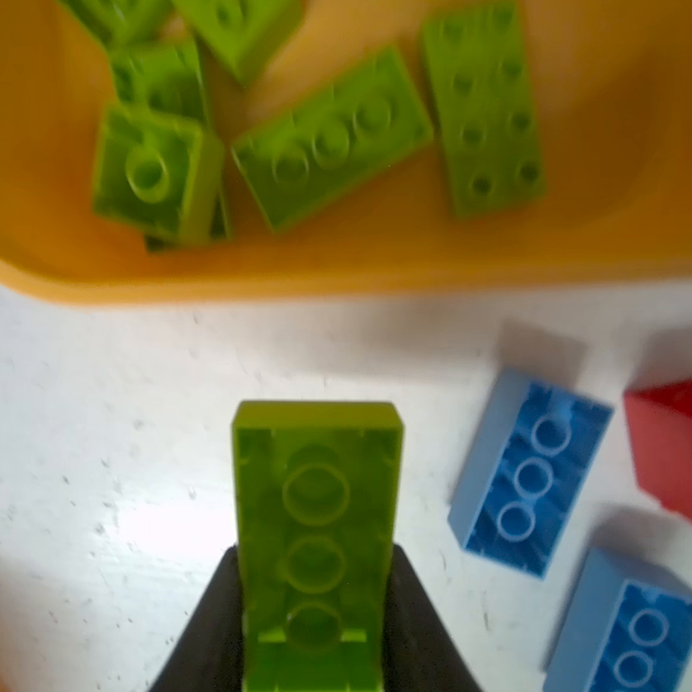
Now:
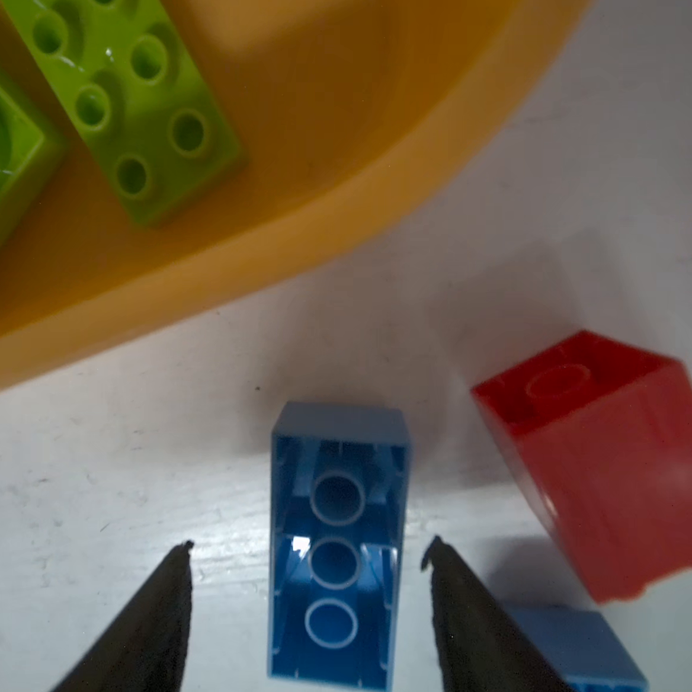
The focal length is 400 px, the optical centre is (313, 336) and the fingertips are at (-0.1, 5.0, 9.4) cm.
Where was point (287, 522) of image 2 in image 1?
[512, 442]
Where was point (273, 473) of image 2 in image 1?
[523, 404]
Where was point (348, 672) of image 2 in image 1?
[518, 558]
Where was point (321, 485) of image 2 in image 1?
[542, 424]
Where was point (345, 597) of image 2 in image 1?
[532, 504]
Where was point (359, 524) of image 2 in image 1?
[558, 456]
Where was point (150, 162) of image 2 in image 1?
[496, 181]
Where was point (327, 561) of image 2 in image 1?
[528, 476]
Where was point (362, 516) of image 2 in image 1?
[562, 451]
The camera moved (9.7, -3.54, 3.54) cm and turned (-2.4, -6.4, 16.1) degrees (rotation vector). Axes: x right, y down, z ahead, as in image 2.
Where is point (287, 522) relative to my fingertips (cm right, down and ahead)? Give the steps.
Match in image 1: (512, 442)
Lens distortion: small
Without the rotation = (512, 442) rotated by (2.4, 6.4, -16.1) degrees = (590, 362)
Disparity in x = 590 − 287 = 303 px
Pixels from centre = 590 − 313 = 277 px
Depth = (focal length × move right − pixels from centre × move ahead) / disparity = (400 × 9.7 − 277 × 3.54) / 303 = (3880 − 980.58) / 303 = 2899.42 / 303 = 9.6 cm
Right of the camera ≈ -0.6 cm
Down from the camera ≈ 4.2 cm
Offset = (right, down, depth) − fingertips = (-0.6, 4.2, 9.6) − (-0.1, 5.0, 9.4) = (-0.5, -0.8, 0.2) cm
Between the fingers? maybe
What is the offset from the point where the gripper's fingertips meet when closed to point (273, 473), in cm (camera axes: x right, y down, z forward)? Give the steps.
Match in image 1: (523, 404)
Lens distortion: small
Without the rotation = (523, 404) rotated by (2.4, 6.4, -16.1) degrees = (592, 320)
Disparity in x = 592 − 273 = 319 px
Pixels from centre = 592 − 313 = 279 px
Depth = (focal length × move right − pixels from centre × move ahead) / disparity = (400 × 9.7 − 279 × 3.54) / 319 = (3880 − 987.66) / 319 = 2892.34 / 319 = 9.1 cm
Right of the camera ≈ -0.9 cm
Down from the camera ≈ 2.9 cm
Offset = (right, down, depth) − fingertips = (-0.9, 2.9, 9.1) − (-0.1, 5.0, 9.4) = (-0.8, -2.1, -0.3) cm
Between the fingers? no
